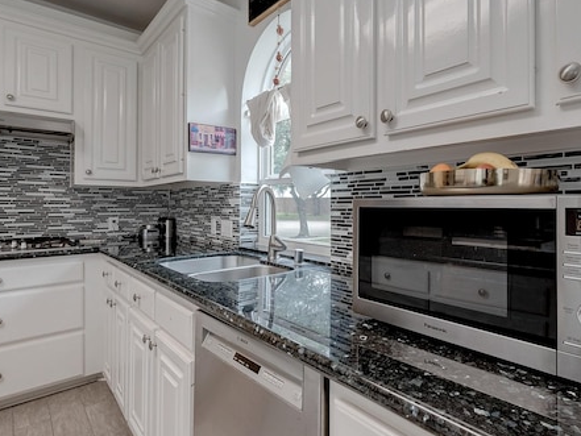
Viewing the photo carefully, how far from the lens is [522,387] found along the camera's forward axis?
533mm

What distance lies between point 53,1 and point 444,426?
3.46 meters

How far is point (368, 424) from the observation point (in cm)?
62

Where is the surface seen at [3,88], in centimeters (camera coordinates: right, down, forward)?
(-169, -78, 235)

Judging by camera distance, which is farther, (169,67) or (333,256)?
(169,67)

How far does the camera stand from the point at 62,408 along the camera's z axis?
2.24 m

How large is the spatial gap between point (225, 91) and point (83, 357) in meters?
1.86

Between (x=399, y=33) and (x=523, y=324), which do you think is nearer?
(x=523, y=324)

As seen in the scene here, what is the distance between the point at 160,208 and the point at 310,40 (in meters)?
2.40

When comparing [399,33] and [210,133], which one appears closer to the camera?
[399,33]

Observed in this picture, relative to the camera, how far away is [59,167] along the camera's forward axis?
2808 mm

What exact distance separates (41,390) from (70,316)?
43 centimetres

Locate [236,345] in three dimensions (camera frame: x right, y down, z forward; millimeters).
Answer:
(-136, 340, 1004)

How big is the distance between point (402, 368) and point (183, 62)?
79.1 inches

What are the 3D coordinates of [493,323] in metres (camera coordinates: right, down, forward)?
(0.38, 0.19, 0.62)

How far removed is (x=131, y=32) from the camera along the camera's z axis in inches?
112

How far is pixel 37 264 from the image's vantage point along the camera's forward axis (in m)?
2.31

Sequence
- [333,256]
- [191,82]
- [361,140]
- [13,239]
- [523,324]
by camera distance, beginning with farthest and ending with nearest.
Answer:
[13,239] → [191,82] → [333,256] → [361,140] → [523,324]

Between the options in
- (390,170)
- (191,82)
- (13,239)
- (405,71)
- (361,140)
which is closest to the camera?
(405,71)

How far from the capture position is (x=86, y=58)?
8.47ft

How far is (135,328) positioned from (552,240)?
5.71 ft

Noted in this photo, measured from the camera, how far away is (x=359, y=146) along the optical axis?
100 cm

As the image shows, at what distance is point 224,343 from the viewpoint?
1.07 m
